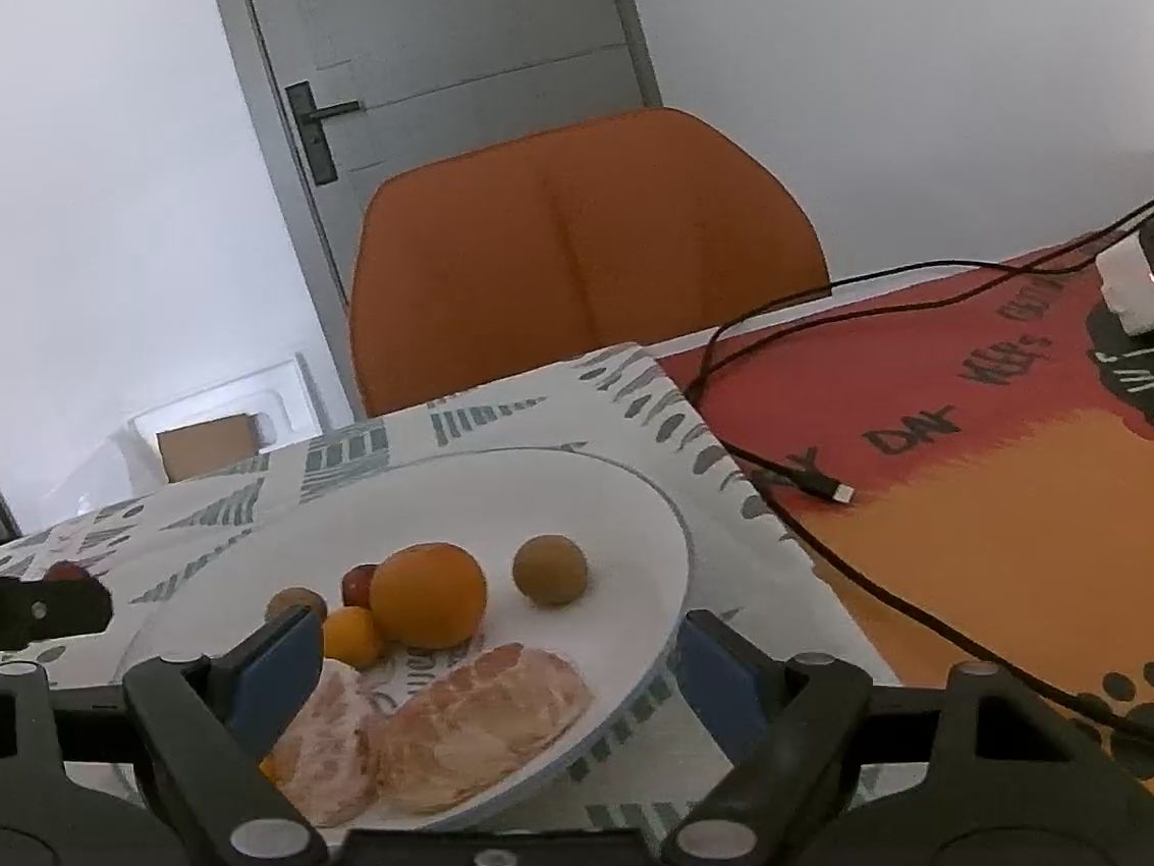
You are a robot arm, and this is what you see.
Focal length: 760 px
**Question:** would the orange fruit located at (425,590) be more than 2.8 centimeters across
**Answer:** yes

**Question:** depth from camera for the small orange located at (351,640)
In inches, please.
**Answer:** 10.4 inches

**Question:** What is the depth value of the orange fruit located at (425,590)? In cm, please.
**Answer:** 25.9 centimeters

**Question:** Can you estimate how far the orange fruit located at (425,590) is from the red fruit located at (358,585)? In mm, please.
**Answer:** 40 millimeters

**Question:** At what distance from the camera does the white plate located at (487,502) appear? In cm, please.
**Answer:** 32.2 centimeters

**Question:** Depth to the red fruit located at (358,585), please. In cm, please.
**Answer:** 28.6 centimeters

